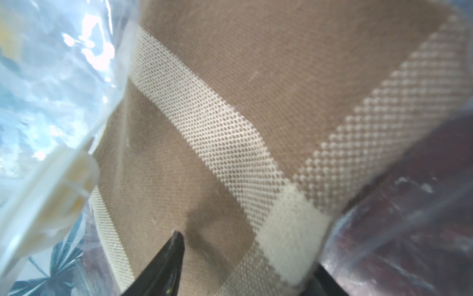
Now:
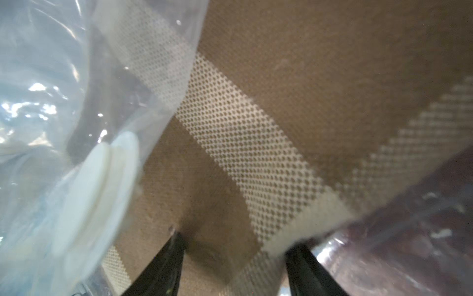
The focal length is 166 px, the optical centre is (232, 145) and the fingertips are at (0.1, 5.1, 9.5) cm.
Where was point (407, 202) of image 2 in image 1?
[382, 189]
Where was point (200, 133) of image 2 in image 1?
[195, 140]
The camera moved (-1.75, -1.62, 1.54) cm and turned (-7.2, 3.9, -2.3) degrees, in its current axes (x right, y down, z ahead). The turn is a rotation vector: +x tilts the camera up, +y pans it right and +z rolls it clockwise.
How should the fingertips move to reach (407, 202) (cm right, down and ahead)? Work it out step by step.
Same point in image 1: (382, 189)
Lens distortion: small
With the camera's turn undone = (382, 189) rotated by (7.2, -3.9, 2.3) degrees = (358, 171)
Parallax in x = 358 - 407 = -49 px
Pixels from centre = 358 - 232 = 126 px
Depth = (focal length * move right - pixels from centre * move ahead) / parallax = (166 * (-1.75) - 126 * 1.54) / (-49) = (-290.5 - 194.04) / (-49) = -484.54 / (-49) = 9.9 cm
Right of the camera ~ 10.5 cm
Down from the camera ~ 3.1 cm
From the fingertips = (right, down, depth) - fingertips = (10.5, 3.1, 9.9) - (0.1, 5.1, 9.5) = (10.4, -2.0, 0.4) cm
If I closed now, would that point be between the fingertips? no
